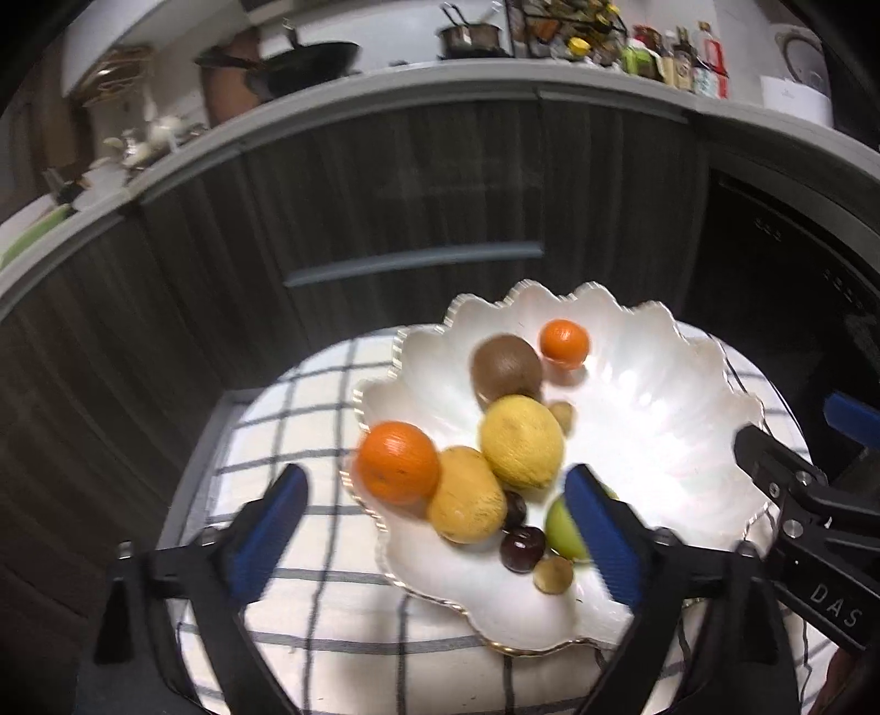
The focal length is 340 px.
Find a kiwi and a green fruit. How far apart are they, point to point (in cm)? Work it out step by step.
Kiwi: pixel (505, 367), depth ≈ 24.4 cm
Green fruit: pixel (560, 531), depth ≈ 16.1 cm
Offset in the image plane ≈ 9.2 cm
Depth offset = 24.4 − 16.1 = 8.3 cm
Distance = √(offset in the image plane² + depth offset²) = √(9.2² + 8.3²) = 12.4 cm
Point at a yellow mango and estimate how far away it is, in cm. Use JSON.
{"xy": [466, 493], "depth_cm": 16.6}
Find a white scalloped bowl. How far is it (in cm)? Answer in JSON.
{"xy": [660, 417], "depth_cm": 23.4}
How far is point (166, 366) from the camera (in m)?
0.710
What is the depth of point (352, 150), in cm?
53.1
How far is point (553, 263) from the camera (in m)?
0.690
